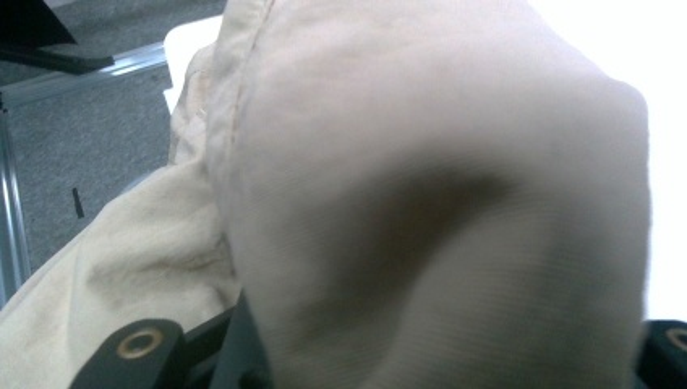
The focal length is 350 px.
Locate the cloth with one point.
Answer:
[422, 211]

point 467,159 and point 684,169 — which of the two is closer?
point 467,159

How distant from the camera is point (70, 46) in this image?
112.8 cm

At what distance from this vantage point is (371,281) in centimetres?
6.5

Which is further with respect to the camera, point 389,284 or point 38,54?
point 38,54

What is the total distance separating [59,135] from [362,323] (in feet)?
4.478

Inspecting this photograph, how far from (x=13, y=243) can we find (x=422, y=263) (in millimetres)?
1308

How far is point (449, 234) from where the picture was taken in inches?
2.43

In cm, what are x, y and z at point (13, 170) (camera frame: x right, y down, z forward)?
(-98.8, -7.1, 104.5)

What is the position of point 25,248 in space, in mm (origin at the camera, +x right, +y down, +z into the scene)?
(-889, 150, 974)

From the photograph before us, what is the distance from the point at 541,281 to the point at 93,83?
4.627 feet

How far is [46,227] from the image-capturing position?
39.48 inches

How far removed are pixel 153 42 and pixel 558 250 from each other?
1.390 metres

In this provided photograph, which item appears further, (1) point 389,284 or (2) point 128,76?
(2) point 128,76

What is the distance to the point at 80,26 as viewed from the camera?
3.835 ft

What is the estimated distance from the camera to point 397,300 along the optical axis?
0.064 meters

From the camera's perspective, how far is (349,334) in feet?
0.211

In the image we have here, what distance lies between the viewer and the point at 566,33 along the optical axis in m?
0.401
